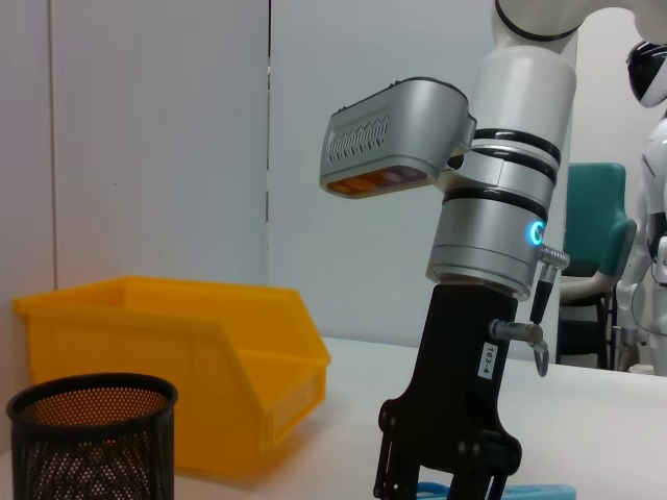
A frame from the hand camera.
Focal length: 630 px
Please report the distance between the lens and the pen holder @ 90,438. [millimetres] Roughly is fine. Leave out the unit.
294
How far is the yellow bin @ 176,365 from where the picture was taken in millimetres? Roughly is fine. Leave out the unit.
459
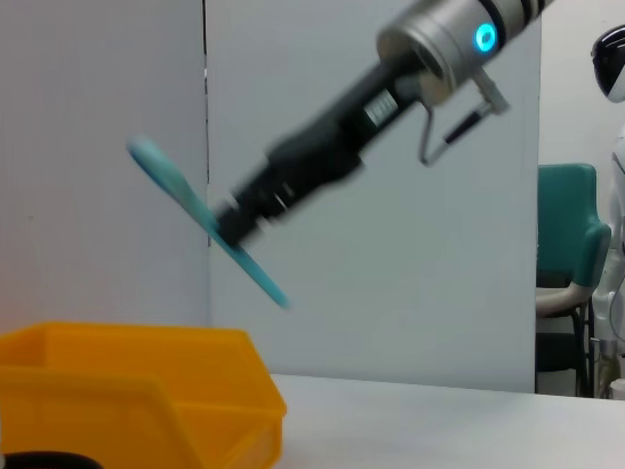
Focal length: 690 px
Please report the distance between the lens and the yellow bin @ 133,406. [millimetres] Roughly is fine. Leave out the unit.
424
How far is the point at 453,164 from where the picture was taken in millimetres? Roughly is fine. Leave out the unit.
800
